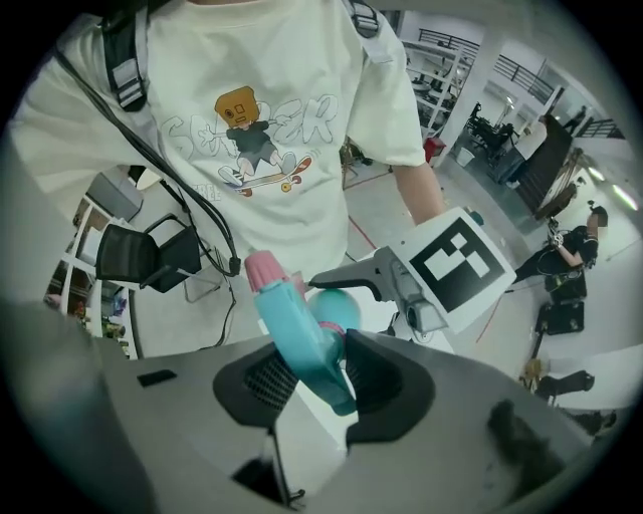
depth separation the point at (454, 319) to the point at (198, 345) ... 104.0 centimeters
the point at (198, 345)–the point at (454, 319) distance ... 190.9 centimeters
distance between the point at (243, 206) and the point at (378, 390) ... 24.8 centimeters
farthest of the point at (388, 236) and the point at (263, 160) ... the point at (388, 236)
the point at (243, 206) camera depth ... 19.8 centimeters
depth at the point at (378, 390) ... 6.8 centimeters
